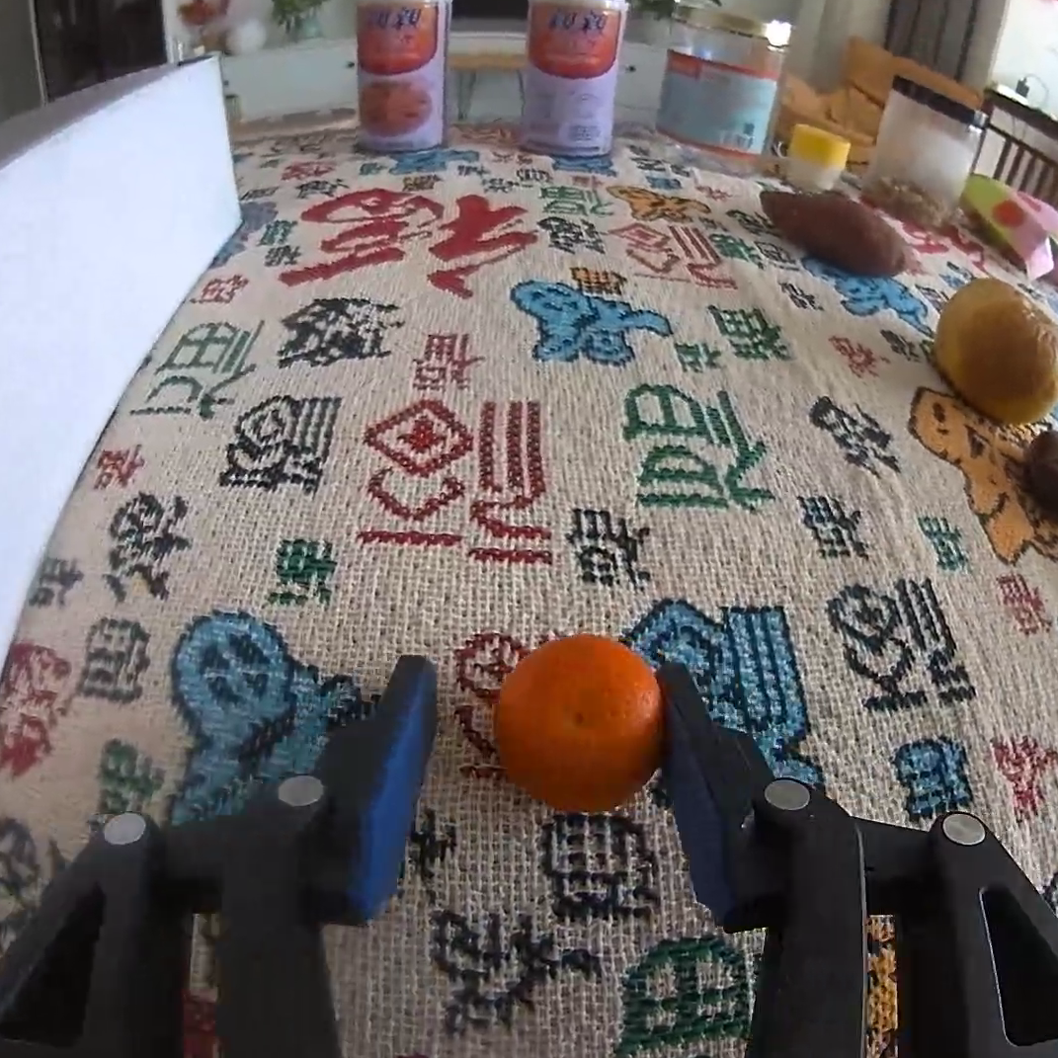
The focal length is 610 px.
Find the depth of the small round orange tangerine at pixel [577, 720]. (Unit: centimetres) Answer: Its depth is about 9.8 centimetres.
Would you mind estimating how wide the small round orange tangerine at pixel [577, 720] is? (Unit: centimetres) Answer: That'd be about 2.9 centimetres.
